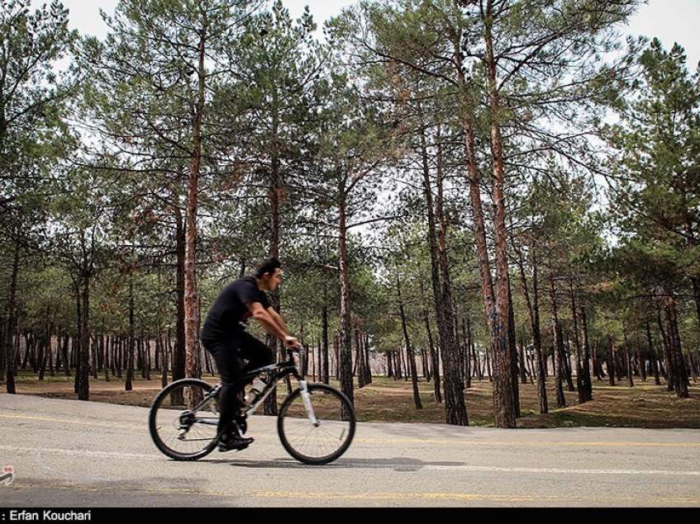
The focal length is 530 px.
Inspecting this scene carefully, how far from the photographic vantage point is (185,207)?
56.5 feet

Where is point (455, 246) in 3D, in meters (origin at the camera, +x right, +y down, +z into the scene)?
(4.31, -0.64, 21.69)

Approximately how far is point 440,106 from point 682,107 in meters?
12.3

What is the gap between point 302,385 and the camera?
577 cm

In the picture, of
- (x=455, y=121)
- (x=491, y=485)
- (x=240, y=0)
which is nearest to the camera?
(x=491, y=485)

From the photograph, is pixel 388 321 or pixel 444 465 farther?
pixel 388 321

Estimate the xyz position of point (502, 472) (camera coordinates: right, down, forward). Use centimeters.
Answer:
(169, 234, 591)

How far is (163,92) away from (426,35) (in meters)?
7.23

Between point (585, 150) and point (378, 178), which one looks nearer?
point (585, 150)

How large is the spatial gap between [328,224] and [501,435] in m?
12.5

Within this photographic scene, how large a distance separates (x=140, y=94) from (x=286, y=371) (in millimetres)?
11397

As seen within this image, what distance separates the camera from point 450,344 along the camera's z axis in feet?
68.7

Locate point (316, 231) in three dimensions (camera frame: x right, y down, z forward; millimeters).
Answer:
(-1334, -1233, 21428)

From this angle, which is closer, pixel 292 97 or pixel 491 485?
pixel 491 485

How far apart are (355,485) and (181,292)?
1877 centimetres

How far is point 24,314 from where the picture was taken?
130 ft

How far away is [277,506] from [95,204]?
547 inches

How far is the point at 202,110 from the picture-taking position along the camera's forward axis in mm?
15287

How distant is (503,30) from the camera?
13.7 meters

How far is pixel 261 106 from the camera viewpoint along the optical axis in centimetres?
1573

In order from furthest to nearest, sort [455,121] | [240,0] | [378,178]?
[378,178] → [240,0] → [455,121]

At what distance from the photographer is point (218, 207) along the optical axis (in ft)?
59.4

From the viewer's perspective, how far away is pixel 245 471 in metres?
5.52
